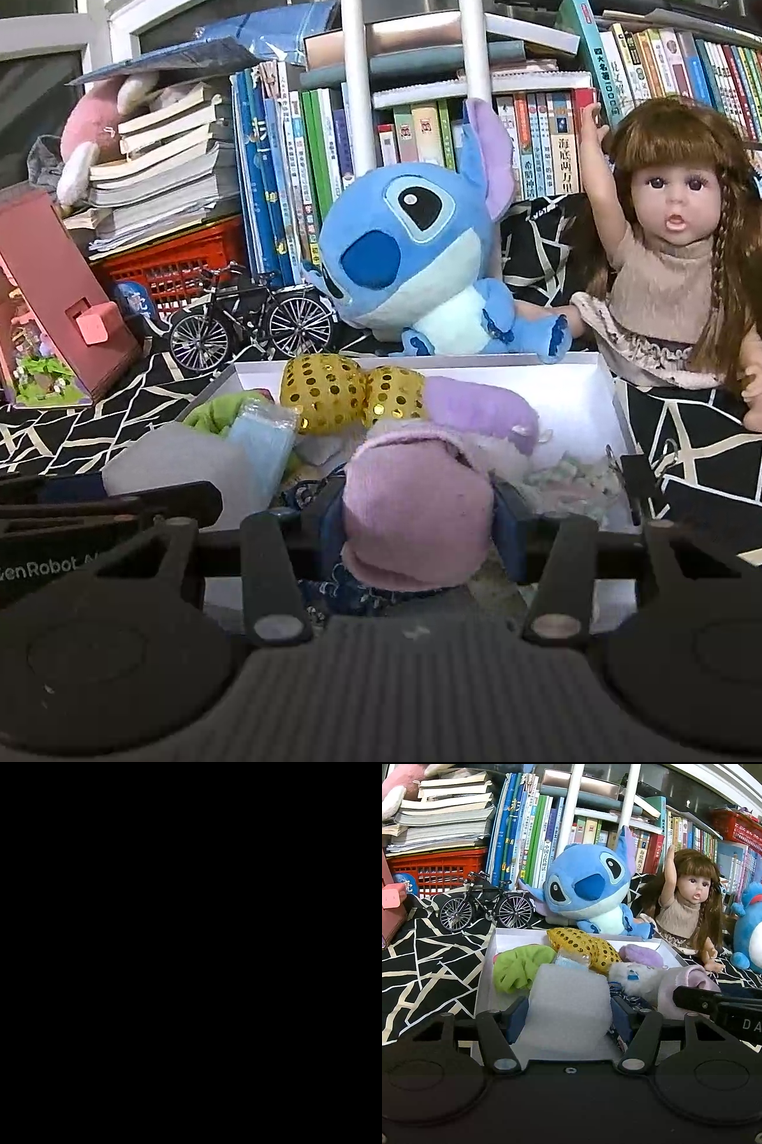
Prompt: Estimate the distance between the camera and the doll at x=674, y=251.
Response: 276 millimeters.

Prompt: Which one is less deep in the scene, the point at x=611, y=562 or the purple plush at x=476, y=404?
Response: The point at x=611, y=562.

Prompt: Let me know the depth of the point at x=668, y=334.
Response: 304 millimeters.

